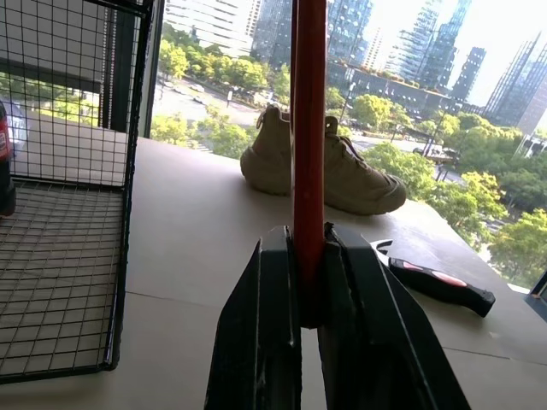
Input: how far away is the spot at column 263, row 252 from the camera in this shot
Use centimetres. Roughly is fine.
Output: approximately 8cm
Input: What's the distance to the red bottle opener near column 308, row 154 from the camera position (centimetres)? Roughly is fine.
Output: approximately 8cm
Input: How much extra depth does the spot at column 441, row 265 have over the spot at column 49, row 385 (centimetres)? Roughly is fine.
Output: approximately 28cm
